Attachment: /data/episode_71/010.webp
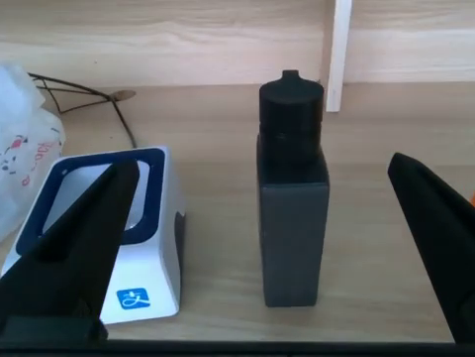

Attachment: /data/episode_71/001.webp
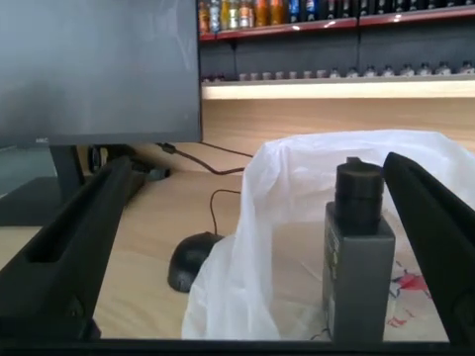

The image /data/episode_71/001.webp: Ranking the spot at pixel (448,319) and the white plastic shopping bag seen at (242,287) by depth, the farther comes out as the white plastic shopping bag seen at (242,287).
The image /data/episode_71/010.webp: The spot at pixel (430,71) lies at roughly eighteen inches from the camera.
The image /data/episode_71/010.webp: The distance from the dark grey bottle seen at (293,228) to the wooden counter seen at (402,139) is ten inches.
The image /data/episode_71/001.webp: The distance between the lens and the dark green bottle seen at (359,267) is nine inches.
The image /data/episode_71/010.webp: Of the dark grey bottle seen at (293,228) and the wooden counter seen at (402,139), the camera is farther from the wooden counter.
